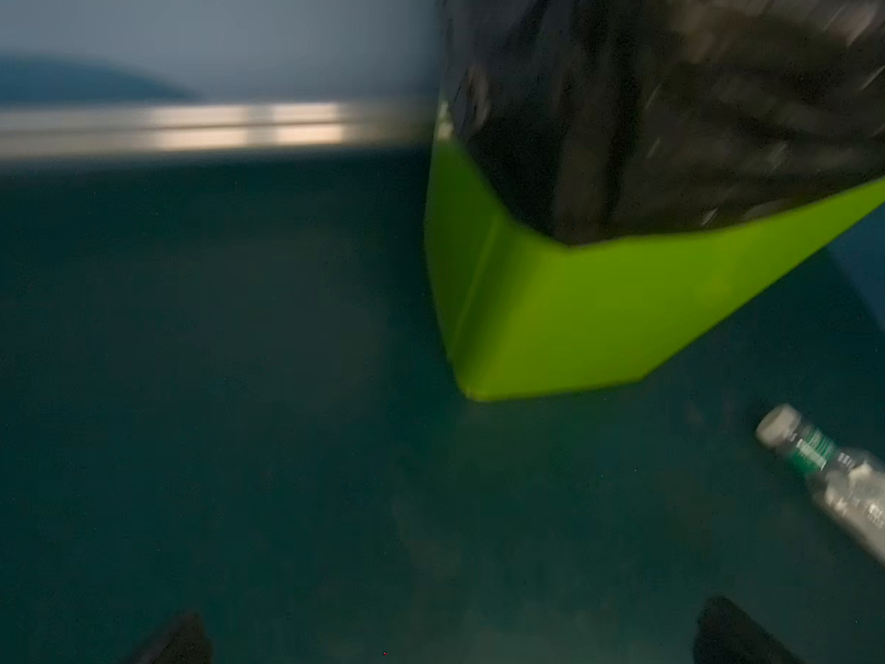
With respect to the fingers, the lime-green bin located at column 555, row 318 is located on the right.
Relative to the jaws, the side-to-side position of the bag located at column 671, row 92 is 88mm right.
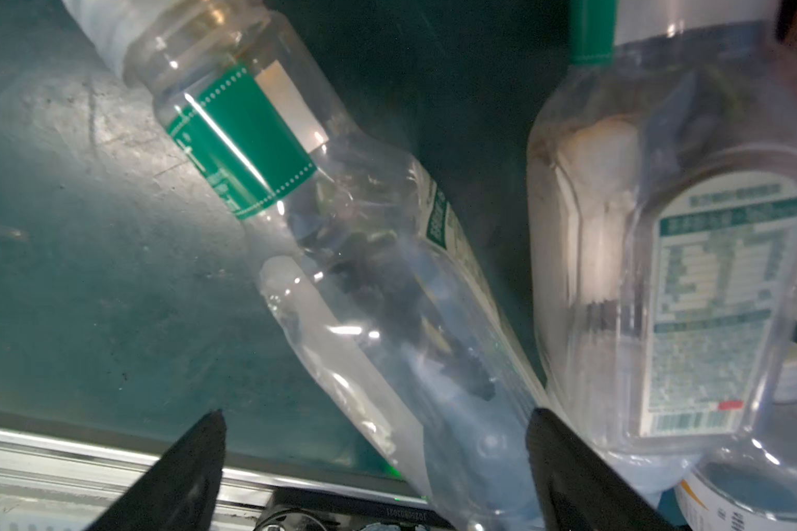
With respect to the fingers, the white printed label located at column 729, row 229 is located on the right.
